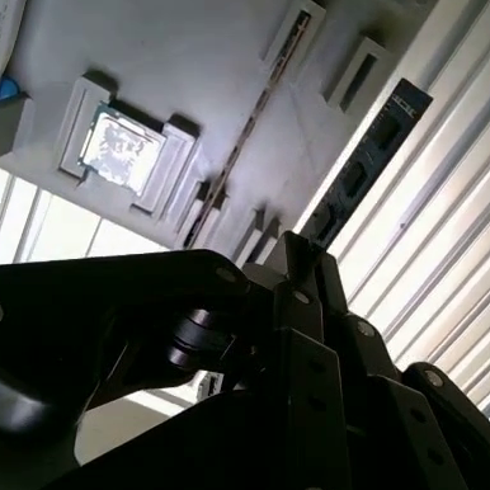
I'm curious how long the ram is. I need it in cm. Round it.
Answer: I'd guess 5 cm.
